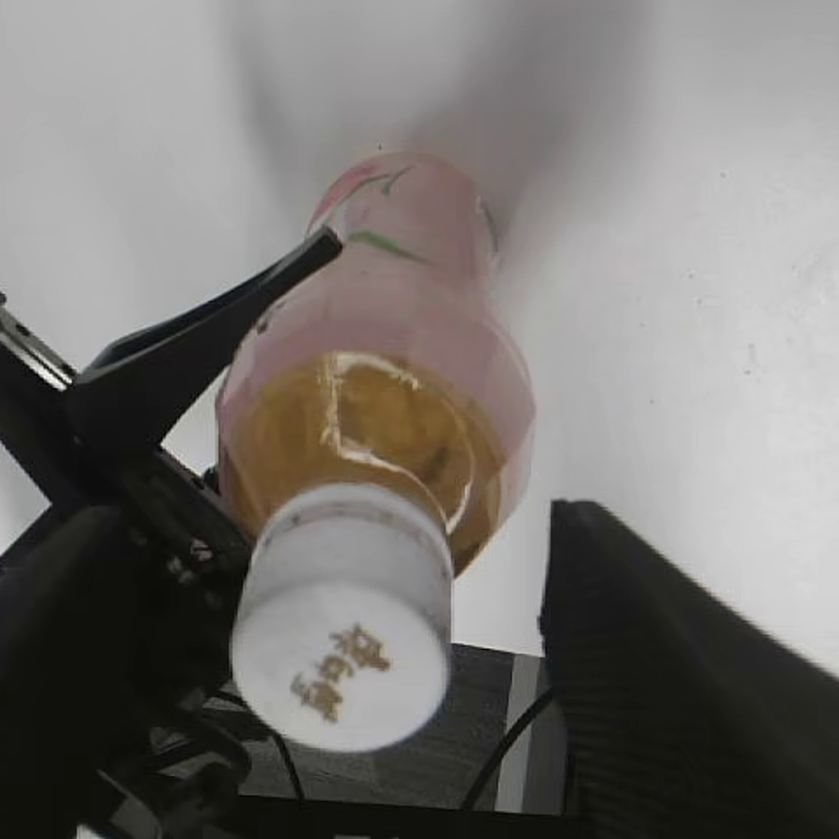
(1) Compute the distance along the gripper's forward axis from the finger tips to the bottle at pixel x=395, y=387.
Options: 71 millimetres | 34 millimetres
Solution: 34 millimetres
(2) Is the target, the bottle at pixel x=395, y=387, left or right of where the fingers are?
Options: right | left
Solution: right
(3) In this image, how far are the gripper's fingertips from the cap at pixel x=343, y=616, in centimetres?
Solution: 0.7 centimetres
